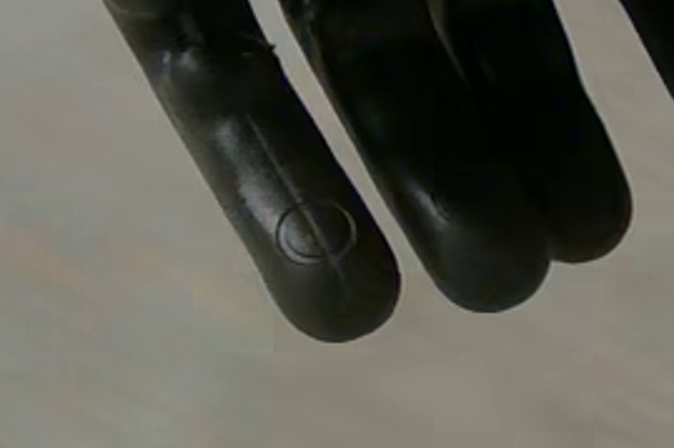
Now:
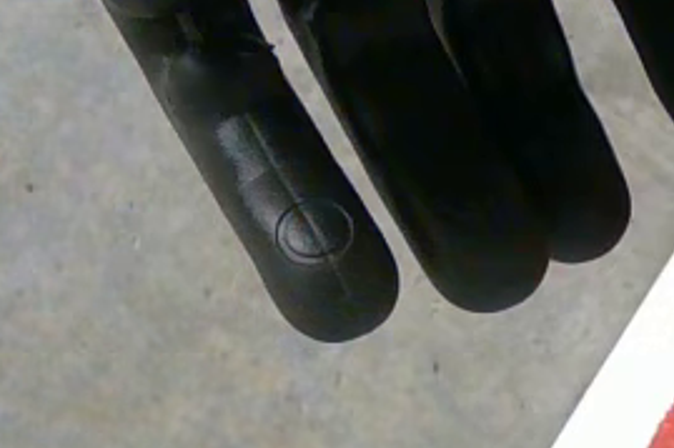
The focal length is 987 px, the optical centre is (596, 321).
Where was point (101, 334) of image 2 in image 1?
[489, 442]
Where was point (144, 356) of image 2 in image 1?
out of view
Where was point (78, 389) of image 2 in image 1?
out of view
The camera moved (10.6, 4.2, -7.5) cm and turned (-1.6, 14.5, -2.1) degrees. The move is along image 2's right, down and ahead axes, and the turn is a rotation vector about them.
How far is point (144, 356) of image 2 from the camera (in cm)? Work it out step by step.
Match in image 1: out of view, so can't triangulate
Depth by eye ≈ 62.9 cm
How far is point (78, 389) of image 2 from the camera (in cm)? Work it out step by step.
Match in image 1: out of view, so can't triangulate
Depth by eye ≈ 62.0 cm
